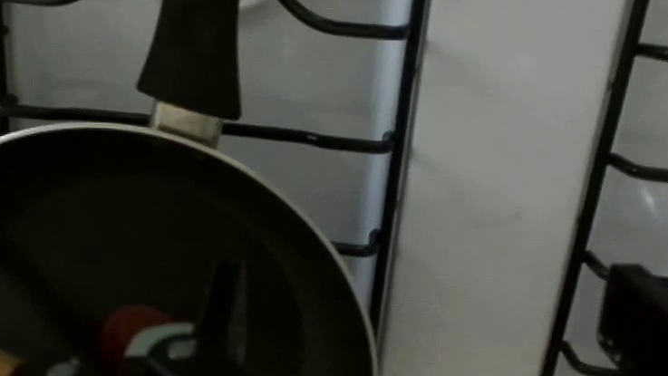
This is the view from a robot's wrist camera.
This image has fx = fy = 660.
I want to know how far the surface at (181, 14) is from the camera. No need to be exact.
27 centimetres.
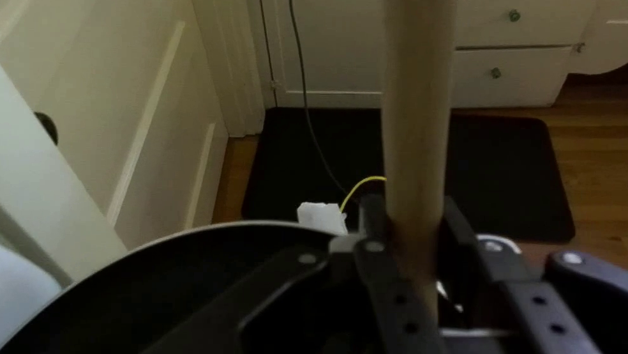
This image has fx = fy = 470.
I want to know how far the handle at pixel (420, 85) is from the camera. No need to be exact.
12 centimetres.
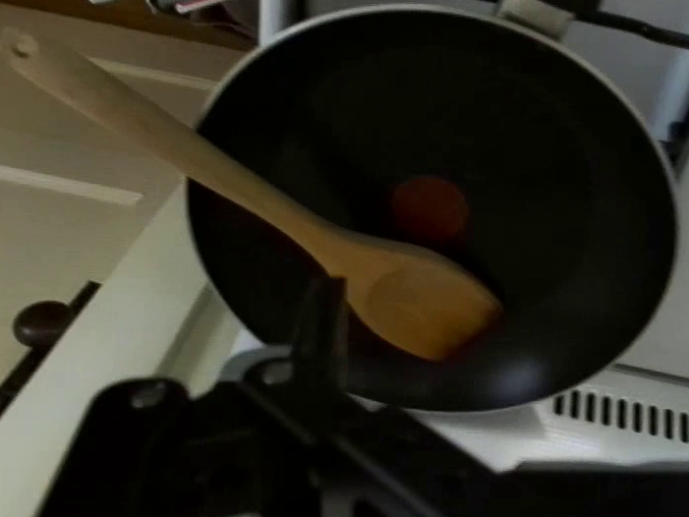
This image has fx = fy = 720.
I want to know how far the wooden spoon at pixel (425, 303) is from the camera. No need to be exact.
44 centimetres.
